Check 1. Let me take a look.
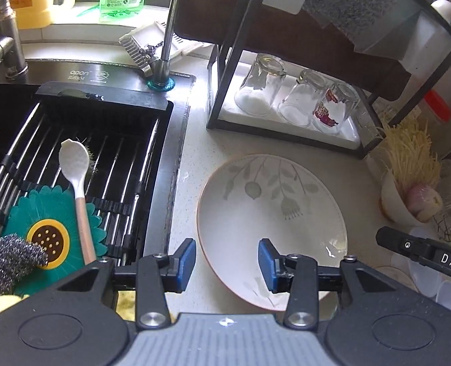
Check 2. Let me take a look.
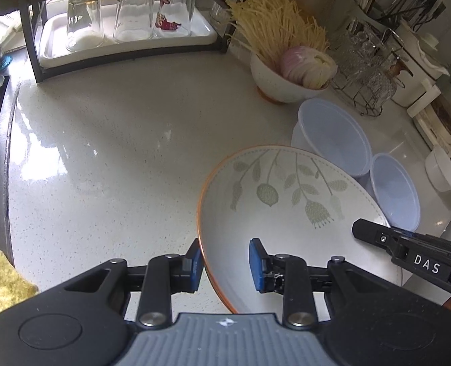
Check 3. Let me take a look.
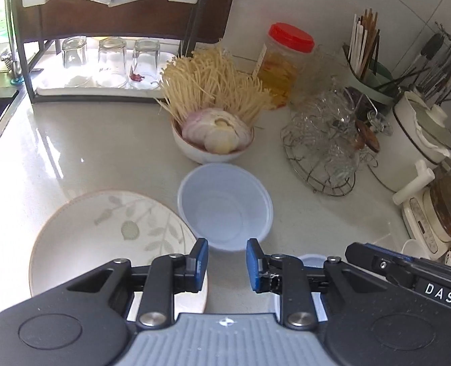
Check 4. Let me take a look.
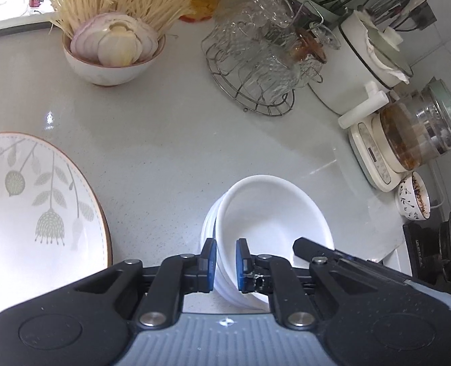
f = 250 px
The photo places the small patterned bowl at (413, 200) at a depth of 444mm.
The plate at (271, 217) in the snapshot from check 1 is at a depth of 300mm.
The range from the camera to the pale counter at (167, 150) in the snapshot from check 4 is 275mm.
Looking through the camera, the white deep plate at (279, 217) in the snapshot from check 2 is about 207mm away.
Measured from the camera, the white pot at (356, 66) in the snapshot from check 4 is 376mm away.
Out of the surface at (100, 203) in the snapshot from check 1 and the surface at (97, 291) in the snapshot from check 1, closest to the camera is the surface at (97, 291) in the snapshot from check 1.
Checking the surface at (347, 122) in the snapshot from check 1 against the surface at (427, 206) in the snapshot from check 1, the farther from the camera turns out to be the surface at (347, 122) in the snapshot from check 1.
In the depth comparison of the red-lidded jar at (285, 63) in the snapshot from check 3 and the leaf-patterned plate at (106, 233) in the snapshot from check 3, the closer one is the leaf-patterned plate.
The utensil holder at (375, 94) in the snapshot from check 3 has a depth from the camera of 459mm.
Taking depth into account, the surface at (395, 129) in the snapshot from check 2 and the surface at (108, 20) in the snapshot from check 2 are 593mm apart.
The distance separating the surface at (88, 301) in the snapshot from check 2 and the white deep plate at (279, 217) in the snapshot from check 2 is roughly 169mm.
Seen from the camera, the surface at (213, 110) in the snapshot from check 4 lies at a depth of 327mm.
